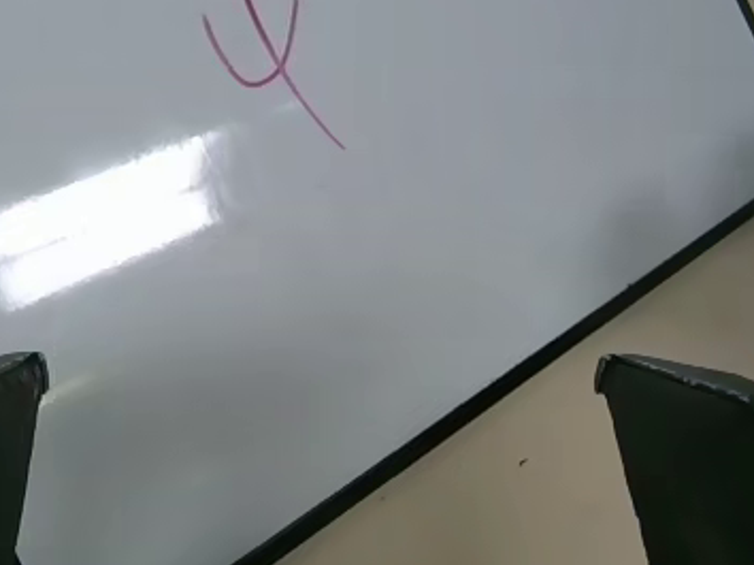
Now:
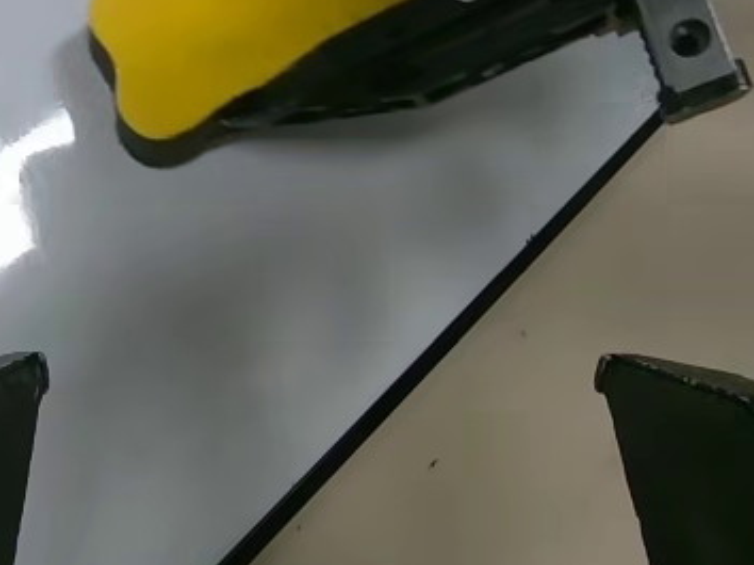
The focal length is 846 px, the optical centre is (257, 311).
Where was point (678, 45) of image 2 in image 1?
moved
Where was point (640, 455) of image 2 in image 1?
on the gripper
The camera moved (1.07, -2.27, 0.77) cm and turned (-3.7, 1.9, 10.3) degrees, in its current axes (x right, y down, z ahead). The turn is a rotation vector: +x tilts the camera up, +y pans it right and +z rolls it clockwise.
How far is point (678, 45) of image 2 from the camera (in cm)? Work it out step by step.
Match in image 1: it moved, so can't triangulate
Depth by eye ≈ 14.0 cm
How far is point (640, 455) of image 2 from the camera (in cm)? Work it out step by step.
Match in image 1: it moves with the camera, so can't triangulate
Depth by eye ≈ 9.6 cm
